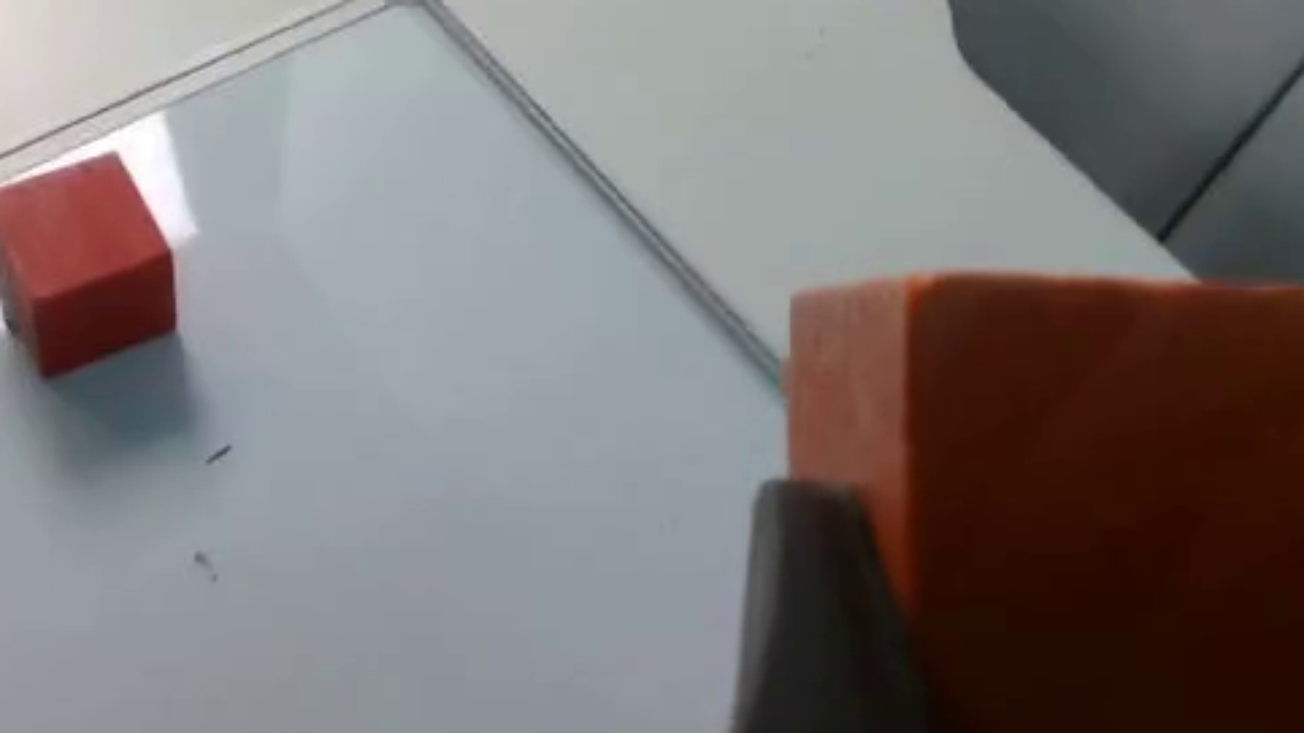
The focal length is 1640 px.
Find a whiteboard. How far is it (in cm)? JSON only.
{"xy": [415, 507], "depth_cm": 57.4}
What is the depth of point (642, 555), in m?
0.580
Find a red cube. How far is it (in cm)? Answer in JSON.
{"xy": [71, 233], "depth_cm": 55.5}
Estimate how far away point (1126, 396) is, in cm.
9.9
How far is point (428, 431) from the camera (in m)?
0.593
